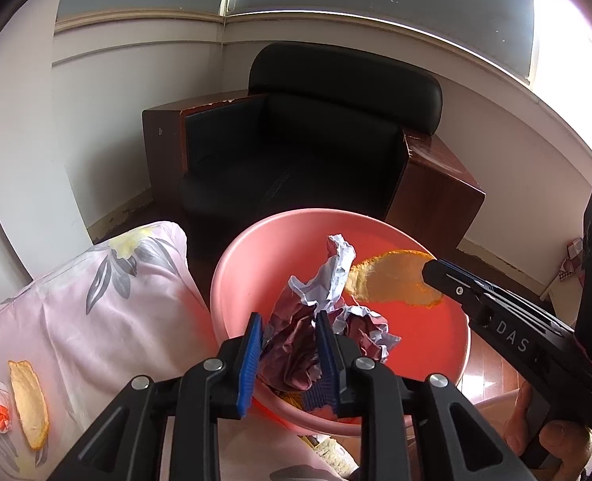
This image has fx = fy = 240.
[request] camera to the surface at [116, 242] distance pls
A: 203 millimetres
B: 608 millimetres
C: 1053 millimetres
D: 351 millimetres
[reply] A: 203 millimetres
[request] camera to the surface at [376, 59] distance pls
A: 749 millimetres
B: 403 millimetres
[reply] A: 749 millimetres
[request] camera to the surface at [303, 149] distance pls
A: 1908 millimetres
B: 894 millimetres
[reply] B: 894 millimetres
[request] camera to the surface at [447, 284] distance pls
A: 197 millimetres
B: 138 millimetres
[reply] B: 138 millimetres
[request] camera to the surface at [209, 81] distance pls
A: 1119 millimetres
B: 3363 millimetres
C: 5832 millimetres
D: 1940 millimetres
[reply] A: 1119 millimetres
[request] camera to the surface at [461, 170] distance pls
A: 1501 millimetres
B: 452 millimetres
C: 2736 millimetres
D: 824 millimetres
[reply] B: 452 millimetres
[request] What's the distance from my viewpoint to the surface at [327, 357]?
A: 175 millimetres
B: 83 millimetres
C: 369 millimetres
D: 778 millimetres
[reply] B: 83 millimetres
